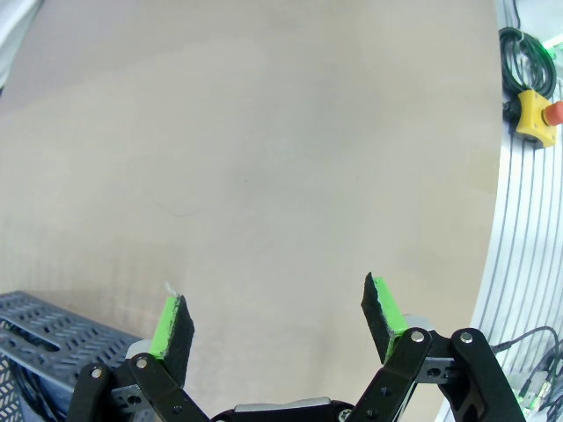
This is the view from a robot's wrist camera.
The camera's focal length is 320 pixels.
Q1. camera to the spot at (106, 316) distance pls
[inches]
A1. 11 in.

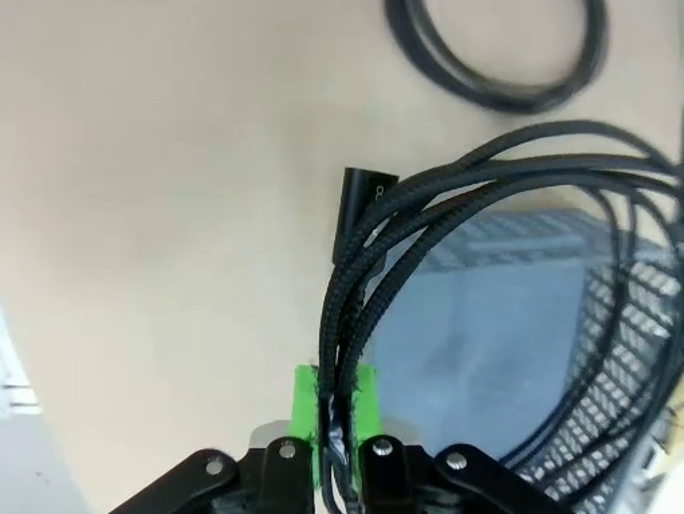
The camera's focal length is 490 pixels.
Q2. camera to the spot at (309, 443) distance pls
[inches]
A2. 4 in.

